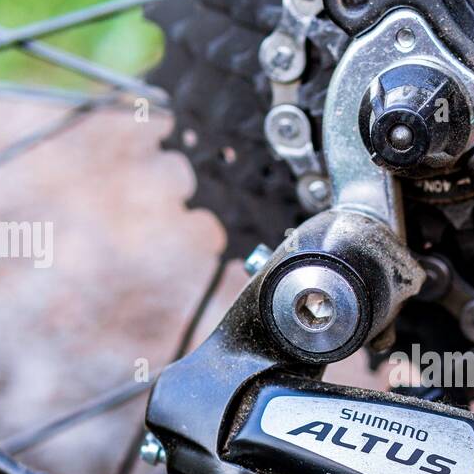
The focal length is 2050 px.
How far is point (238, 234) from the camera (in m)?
0.344
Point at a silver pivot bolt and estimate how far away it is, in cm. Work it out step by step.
Location: (316, 308)
Endpoints: (282, 273), (347, 343)
Size in pixels = sqrt((347 - 282)**2 + (343 - 273)**2) = 96 px
Real size ~ 1.3 cm
Depth = focal length * real size / size in pixels = 2050 * 1.3 / 96 = 27.8 cm
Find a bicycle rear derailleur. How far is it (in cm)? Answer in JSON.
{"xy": [379, 442], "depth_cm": 27.6}
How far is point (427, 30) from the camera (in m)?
0.283
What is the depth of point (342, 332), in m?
0.277
